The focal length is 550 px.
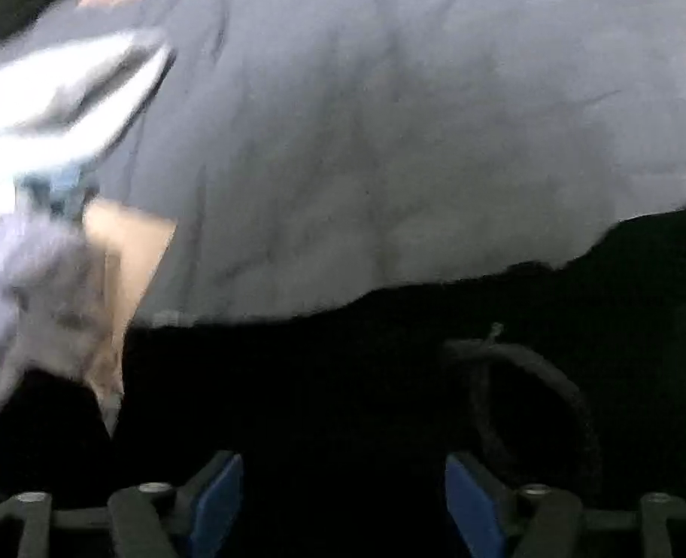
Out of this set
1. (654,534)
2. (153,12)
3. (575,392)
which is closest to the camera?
(654,534)

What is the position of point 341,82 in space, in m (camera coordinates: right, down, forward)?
(-0.001, -0.130, 0.354)

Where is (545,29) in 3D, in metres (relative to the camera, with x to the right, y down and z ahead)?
(0.134, -0.169, 0.332)

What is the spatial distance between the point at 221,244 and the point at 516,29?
238 millimetres

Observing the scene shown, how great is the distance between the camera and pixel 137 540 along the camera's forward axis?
0.071 meters

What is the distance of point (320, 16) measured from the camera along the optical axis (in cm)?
40.4

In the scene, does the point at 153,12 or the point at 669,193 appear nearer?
the point at 669,193

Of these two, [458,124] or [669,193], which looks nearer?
[669,193]

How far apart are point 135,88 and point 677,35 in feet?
1.322

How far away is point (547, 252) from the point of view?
0.834 ft

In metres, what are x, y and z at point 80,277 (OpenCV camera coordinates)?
(-0.160, -0.003, 0.316)

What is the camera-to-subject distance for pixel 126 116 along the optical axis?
40.6cm

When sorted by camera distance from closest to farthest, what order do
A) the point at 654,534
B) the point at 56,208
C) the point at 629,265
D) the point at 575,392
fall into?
the point at 654,534 < the point at 575,392 < the point at 629,265 < the point at 56,208

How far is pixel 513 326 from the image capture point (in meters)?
0.228

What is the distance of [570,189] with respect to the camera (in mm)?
268

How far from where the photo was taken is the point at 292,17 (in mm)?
414

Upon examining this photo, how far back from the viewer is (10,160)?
35.4cm

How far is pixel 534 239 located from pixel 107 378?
24.0cm

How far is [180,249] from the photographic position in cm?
32.4

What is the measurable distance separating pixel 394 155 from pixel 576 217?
0.107 meters

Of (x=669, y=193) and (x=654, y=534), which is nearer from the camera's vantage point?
(x=654, y=534)

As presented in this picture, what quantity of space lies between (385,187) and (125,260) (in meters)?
0.167

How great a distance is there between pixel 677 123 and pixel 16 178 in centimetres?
41.7
